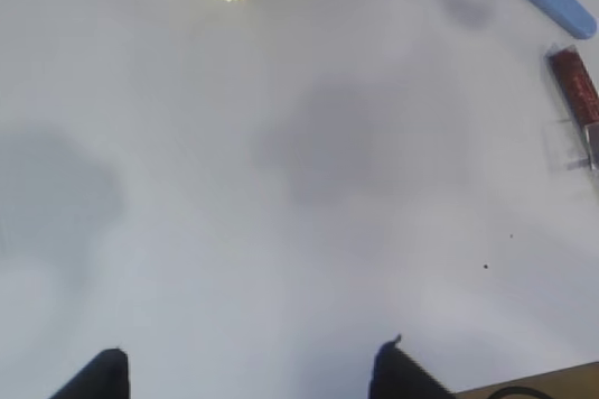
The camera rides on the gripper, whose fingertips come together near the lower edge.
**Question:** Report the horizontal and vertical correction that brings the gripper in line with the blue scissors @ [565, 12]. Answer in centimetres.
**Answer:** right: 18.8; up: 8.0

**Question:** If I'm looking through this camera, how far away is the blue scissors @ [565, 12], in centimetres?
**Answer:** 32.8

